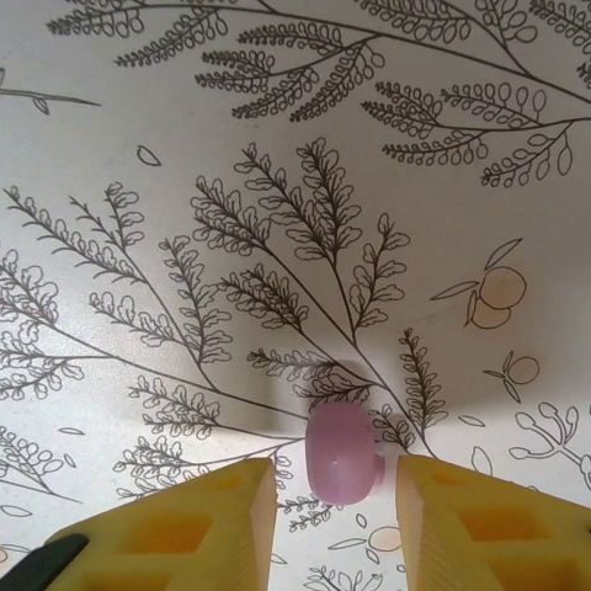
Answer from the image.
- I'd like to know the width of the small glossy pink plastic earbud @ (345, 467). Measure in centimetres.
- 1.4 centimetres
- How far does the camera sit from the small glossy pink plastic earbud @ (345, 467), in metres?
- 0.095 metres
